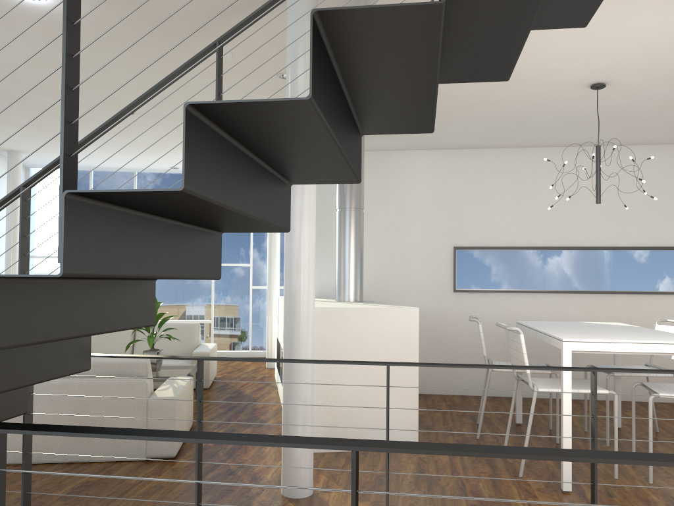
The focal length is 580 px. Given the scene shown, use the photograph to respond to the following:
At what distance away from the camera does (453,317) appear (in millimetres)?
5214

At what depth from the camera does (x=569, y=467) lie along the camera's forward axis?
2773mm

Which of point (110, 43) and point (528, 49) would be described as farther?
point (110, 43)

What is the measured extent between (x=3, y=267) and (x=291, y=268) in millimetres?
5446

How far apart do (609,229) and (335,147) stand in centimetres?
429

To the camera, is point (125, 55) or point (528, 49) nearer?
point (528, 49)

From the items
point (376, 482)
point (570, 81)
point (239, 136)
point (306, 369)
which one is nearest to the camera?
point (239, 136)

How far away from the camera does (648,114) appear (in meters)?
4.14

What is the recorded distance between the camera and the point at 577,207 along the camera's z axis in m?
5.09

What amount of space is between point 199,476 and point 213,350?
3638 millimetres

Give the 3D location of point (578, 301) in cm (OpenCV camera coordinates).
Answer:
(210, 29, 507)

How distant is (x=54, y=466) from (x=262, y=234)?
16.3 ft

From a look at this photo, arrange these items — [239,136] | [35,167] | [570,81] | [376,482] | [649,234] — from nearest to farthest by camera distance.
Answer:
1. [239,136]
2. [376,482]
3. [570,81]
4. [649,234]
5. [35,167]

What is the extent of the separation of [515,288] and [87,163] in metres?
5.18

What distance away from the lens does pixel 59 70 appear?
3.95 m

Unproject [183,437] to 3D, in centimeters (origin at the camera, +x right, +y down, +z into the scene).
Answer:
(-27, 30, 104)

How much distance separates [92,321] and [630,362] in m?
4.67

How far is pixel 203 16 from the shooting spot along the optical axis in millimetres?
3125

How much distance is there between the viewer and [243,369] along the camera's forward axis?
21.7 ft

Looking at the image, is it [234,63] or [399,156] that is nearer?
[234,63]

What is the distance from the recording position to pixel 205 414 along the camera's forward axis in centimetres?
436

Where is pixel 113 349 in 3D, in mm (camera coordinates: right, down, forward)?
(-2190, 795, 5719)

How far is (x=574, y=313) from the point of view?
507 cm
